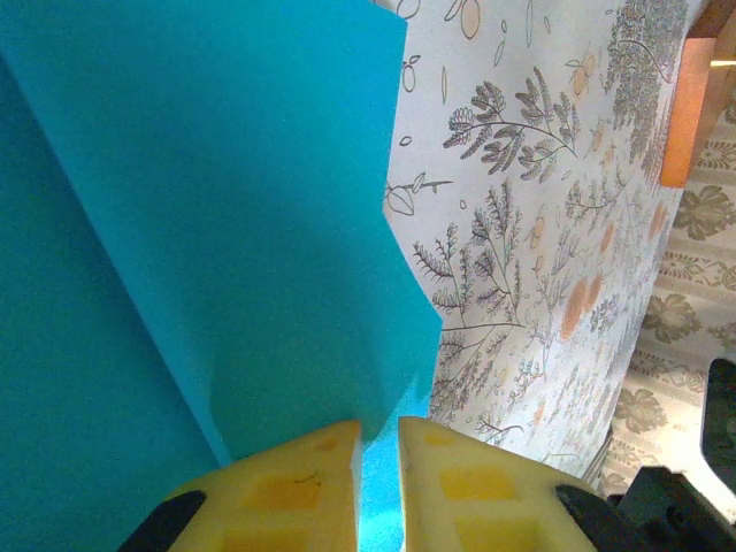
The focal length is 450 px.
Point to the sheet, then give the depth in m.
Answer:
[206,230], 0.066 m

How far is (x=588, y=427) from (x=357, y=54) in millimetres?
476

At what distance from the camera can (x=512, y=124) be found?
145 mm

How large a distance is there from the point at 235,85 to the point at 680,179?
1.350 feet

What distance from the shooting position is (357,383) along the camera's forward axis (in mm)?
94

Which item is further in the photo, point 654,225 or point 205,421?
point 654,225

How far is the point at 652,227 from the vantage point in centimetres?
41.5

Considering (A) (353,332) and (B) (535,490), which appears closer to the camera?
(B) (535,490)

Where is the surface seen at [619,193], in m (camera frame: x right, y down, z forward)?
(0.155, -0.052, 0.279)

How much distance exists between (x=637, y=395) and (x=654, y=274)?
0.645ft

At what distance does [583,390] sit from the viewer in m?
0.372

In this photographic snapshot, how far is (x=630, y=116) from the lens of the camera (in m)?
0.251

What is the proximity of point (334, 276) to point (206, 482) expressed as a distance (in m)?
0.039

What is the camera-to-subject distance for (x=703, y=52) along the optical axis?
30.4 centimetres

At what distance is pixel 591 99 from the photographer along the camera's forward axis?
0.640 ft

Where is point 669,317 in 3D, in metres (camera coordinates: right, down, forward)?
(0.388, 0.054, 0.578)

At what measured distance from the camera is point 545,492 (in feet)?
0.201

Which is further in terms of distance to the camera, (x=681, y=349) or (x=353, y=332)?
(x=681, y=349)
